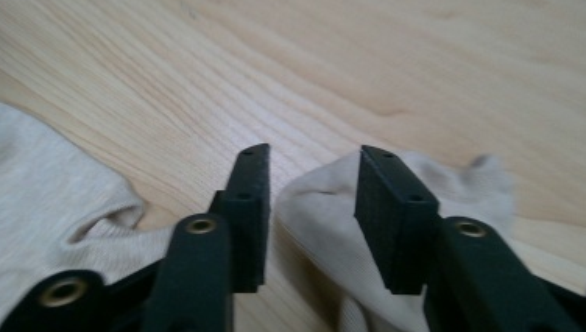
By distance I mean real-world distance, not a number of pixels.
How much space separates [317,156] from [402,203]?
8.8 cm

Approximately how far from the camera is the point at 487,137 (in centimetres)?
17.3

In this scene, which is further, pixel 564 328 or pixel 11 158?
pixel 11 158

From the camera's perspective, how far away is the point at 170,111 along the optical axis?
0.539 ft

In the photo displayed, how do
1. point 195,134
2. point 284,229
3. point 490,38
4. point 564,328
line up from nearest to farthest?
point 564,328
point 284,229
point 195,134
point 490,38

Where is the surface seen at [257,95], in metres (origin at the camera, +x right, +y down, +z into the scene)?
(-0.018, -0.036, 0.174)

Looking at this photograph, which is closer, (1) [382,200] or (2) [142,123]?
(1) [382,200]

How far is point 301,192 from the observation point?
0.440 ft

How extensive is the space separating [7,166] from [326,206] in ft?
0.45

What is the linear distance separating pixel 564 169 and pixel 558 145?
1.4 cm

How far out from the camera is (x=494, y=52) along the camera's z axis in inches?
8.22

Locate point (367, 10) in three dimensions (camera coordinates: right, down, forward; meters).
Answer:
(0.048, -0.102, 0.220)

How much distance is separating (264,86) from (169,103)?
0.161 ft

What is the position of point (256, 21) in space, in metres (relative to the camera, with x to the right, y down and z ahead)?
(-0.022, -0.088, 0.205)

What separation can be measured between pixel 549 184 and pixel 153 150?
185mm

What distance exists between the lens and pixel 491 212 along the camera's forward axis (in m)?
0.14

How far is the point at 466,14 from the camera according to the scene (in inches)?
8.90

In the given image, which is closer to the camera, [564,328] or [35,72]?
[564,328]

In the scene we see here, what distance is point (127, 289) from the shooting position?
0.06 m

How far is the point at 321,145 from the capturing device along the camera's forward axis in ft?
0.53

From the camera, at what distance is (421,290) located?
0.254 feet

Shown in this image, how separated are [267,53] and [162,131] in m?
0.07

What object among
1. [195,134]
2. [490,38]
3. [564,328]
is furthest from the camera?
[490,38]
